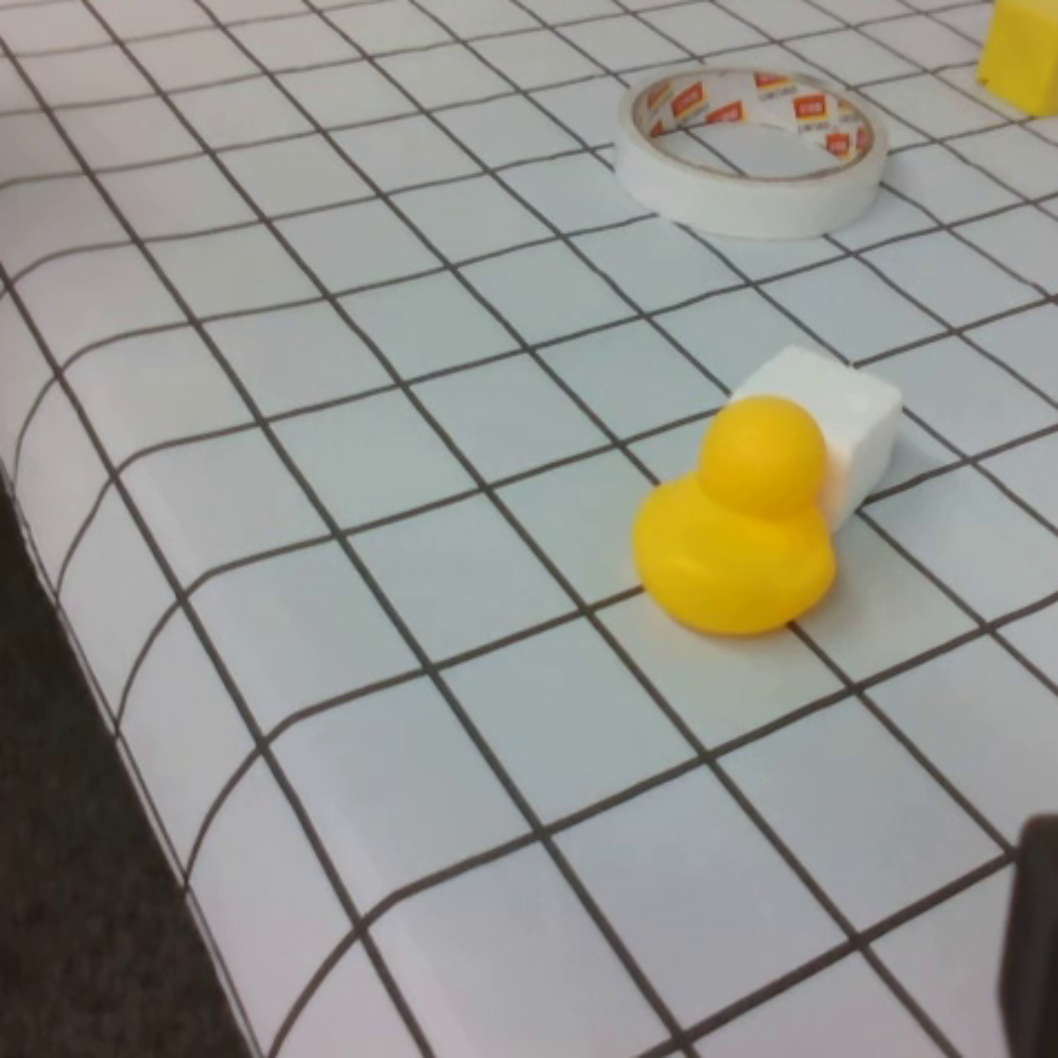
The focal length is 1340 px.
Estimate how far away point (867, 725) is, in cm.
28.3
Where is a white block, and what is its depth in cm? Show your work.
Location: (836, 425)
Endpoints: (780, 352), (881, 479)
Apparent span = √((881 - 780)² + (479 - 352)²) = 162 px
Physical span ≈ 4.0 cm
Depth = focal length · physical span / apparent span = 1340 · 4.0 / 162 = 33.1 cm
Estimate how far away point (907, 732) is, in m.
0.283
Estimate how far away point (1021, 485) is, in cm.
34.5
